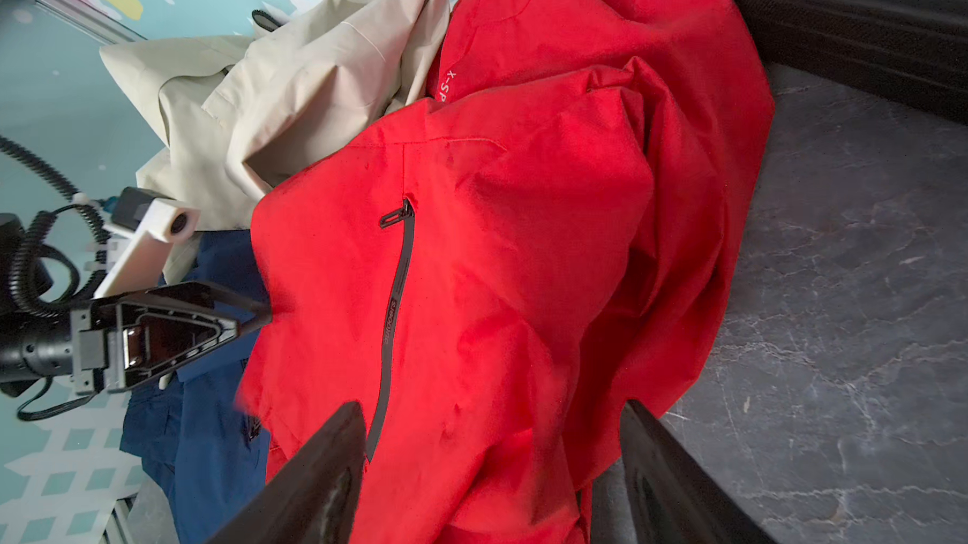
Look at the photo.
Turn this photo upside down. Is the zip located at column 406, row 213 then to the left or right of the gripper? Right
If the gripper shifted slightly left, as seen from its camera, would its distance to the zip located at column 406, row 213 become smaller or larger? Smaller
